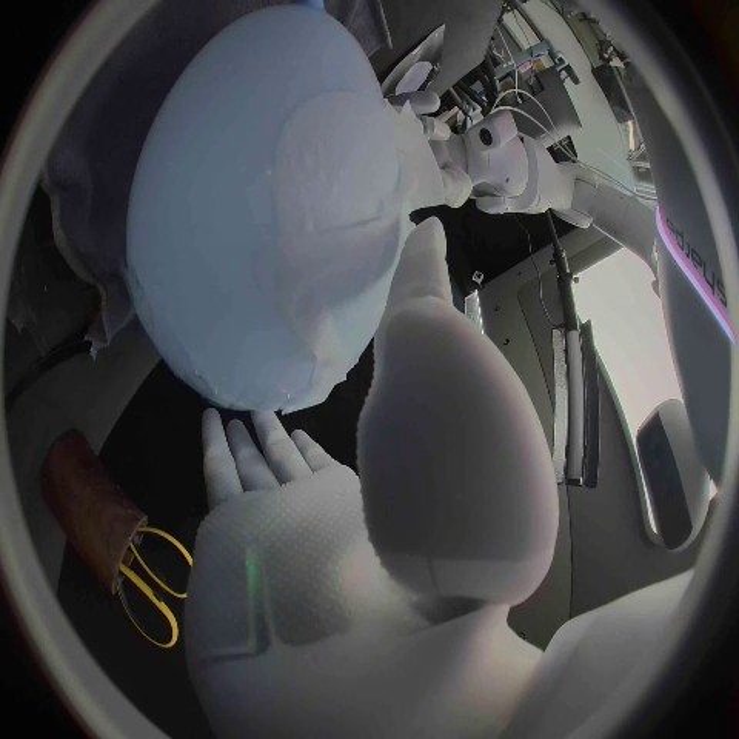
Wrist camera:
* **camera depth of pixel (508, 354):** 174.9 cm
